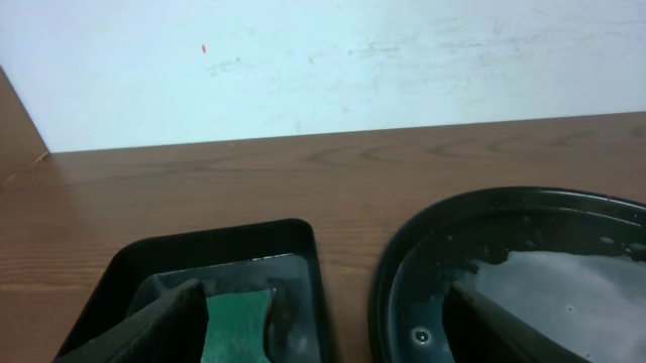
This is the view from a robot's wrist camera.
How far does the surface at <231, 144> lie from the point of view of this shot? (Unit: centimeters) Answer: Roughly 60.6 cm from the viewpoint.
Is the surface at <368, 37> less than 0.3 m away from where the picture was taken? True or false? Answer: False.
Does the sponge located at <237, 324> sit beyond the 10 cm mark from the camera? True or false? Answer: True.
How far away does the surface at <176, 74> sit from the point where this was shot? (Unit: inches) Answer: Around 21.7 in.
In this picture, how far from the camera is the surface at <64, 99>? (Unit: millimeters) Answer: That's 570 mm.
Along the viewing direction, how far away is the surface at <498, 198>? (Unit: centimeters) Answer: The depth is 37.9 cm.
